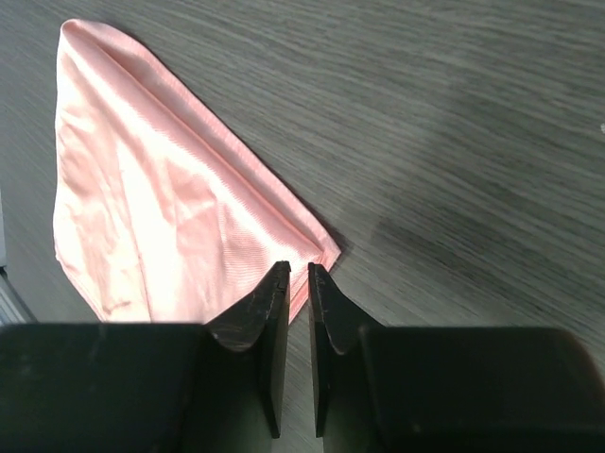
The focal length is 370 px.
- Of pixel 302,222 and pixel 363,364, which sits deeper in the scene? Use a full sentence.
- Between pixel 302,222 and pixel 363,364, the one lying at greater depth is pixel 302,222.
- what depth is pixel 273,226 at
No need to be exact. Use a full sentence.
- The estimated depth of pixel 273,226 from the camera is 8 inches.
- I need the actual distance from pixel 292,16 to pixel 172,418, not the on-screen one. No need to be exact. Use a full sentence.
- Pixel 292,16 and pixel 172,418 are 7 inches apart.
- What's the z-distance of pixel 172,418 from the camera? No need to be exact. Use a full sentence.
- The scene depth at pixel 172,418 is 1 inch.
